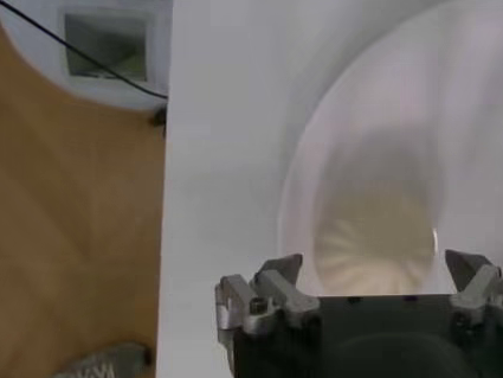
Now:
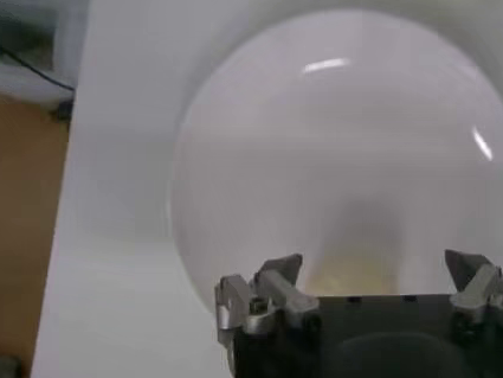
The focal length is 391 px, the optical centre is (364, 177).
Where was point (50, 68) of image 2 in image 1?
[144, 77]
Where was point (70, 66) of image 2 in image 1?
[162, 74]
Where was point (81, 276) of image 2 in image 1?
[189, 346]
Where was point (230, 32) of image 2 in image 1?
[335, 38]
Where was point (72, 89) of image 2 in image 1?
[165, 99]
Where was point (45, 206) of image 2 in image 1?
[153, 209]
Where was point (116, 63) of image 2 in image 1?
[205, 93]
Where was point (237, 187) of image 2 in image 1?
[357, 239]
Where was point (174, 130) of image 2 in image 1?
[277, 171]
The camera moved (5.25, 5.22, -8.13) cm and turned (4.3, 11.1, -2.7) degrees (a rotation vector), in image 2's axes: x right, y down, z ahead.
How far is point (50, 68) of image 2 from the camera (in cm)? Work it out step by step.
Match in image 1: (144, 77)
Lens distortion: too large to triangulate
Estimated depth ≈ 79.4 cm
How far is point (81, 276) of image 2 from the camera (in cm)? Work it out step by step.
Match in image 1: (189, 346)
Lens distortion: small
Corrected for the turn = (189, 346) rotated by (-4.3, -11.1, 2.7) degrees = (68, 394)
Parallax in y = 394 - 276 = 118 px
Pixels from centre = 394 - 177 = 217 px
Depth = (focal length · move down - pixels from centre · move ahead) / parallax = (391 · 5.22 - 217 · (-8.13)) / 118 = (2041.02 - (-1764.21)) / 118 = 3805.23 / 118 = 32.2 cm
